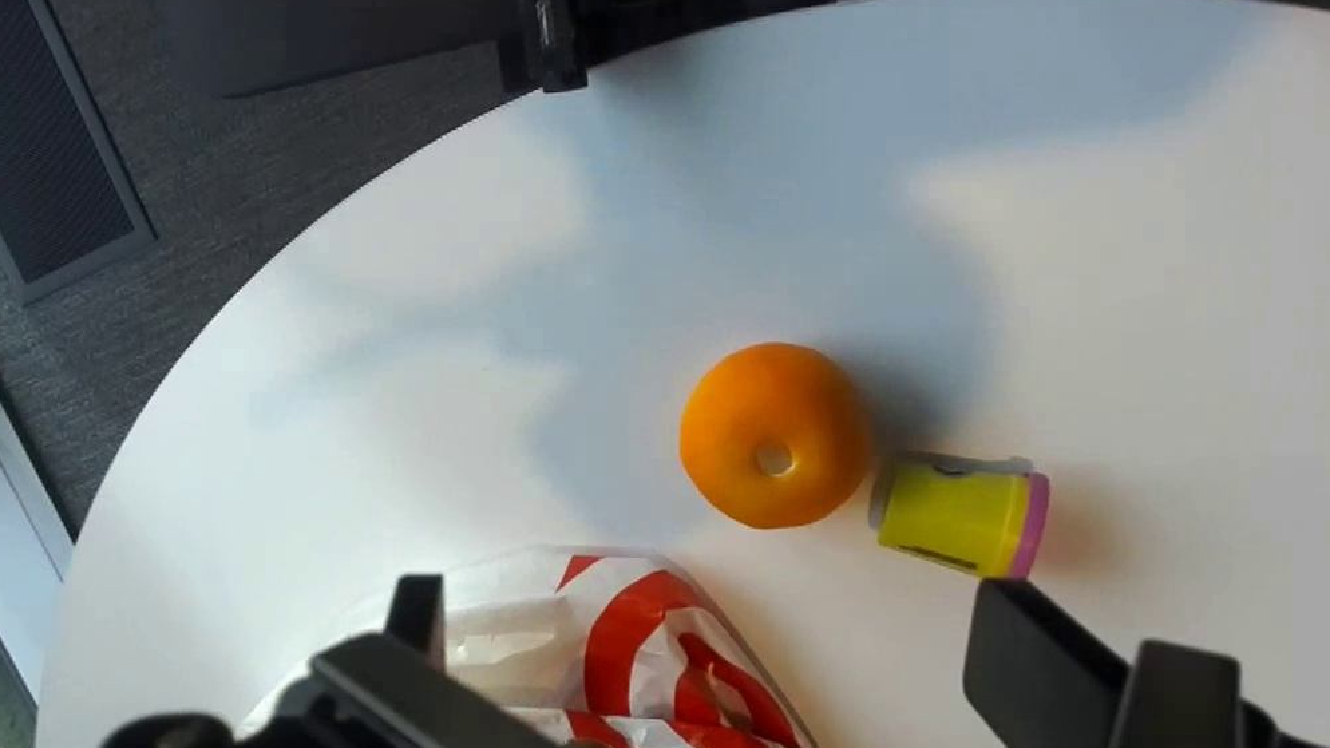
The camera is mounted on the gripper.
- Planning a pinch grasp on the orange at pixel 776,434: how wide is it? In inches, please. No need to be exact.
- 3 in.
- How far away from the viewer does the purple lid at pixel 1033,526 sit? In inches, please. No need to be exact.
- 14 in.
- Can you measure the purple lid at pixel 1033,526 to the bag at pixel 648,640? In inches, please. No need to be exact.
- 6 in.
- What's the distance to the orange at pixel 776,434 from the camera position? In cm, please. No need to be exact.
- 38 cm.
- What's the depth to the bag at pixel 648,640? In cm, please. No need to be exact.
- 42 cm.
